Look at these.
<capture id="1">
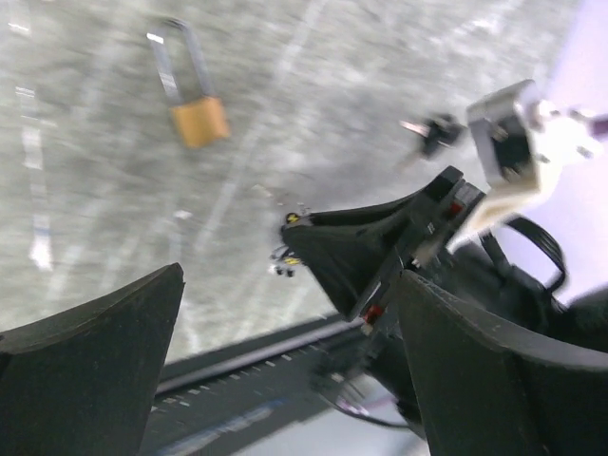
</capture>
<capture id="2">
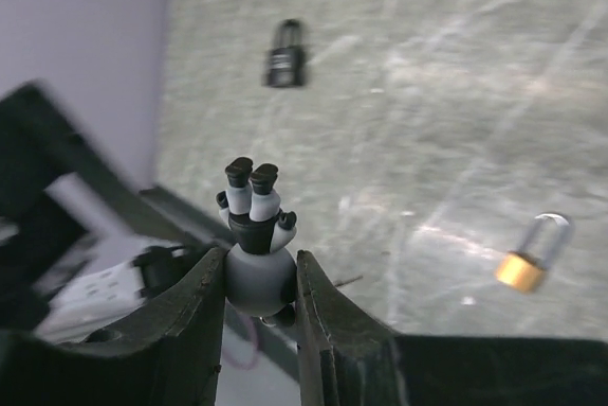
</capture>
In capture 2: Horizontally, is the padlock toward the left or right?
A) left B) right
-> B)
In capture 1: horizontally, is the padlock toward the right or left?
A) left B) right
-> A)
